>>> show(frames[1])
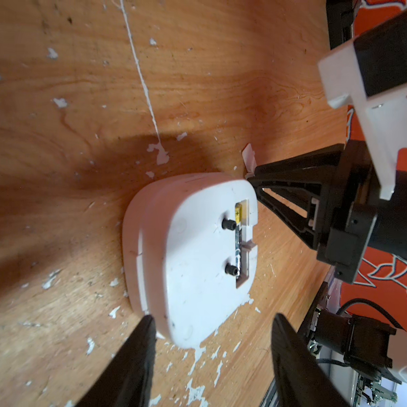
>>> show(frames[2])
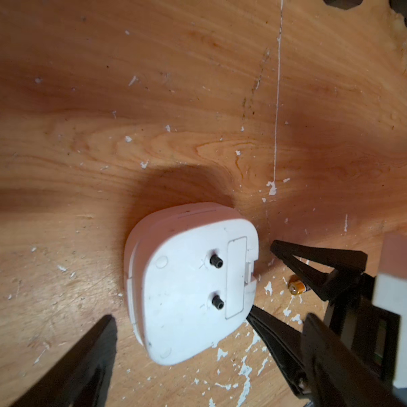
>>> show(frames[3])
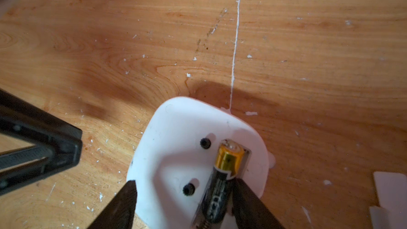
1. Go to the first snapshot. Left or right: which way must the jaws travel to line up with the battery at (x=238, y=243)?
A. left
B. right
B. right
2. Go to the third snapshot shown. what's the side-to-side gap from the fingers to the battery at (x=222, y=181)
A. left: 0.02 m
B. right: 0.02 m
B. right: 0.02 m
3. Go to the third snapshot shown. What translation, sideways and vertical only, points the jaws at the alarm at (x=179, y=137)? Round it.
Left: 0.00 m, then up: 0.02 m
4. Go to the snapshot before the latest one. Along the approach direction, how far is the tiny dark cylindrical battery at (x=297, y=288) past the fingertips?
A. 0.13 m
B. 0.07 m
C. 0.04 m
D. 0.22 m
A. 0.13 m
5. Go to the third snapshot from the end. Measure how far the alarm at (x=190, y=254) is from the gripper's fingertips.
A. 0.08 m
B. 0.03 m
B. 0.03 m
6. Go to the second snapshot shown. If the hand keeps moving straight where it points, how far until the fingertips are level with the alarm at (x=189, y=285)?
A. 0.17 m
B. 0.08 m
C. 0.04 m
C. 0.04 m
